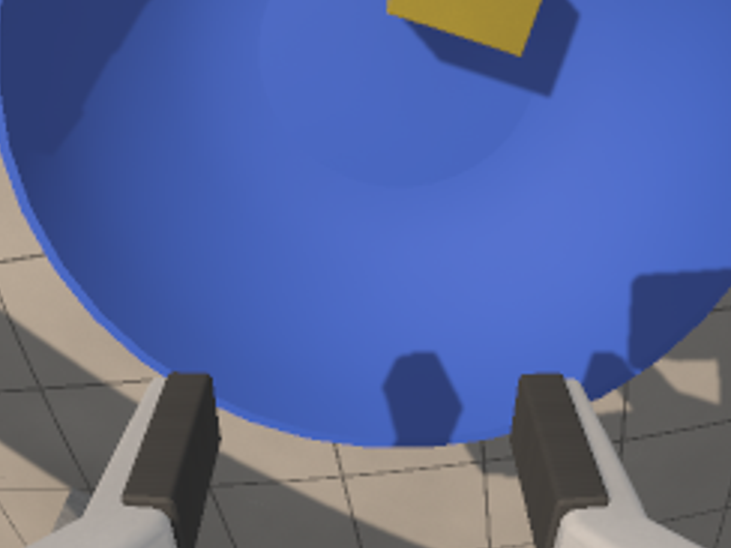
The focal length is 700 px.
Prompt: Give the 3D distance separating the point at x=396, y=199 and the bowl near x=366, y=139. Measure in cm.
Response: 2.0 centimeters

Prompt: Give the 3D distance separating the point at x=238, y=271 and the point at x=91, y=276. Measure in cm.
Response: 4.3 centimeters

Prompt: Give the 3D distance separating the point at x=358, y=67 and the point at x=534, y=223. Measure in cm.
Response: 6.5 centimeters

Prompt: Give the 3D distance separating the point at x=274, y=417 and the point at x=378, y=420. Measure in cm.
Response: 2.8 centimeters

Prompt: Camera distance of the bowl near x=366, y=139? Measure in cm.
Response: 19.1 centimeters

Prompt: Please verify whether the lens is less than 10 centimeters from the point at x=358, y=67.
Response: no

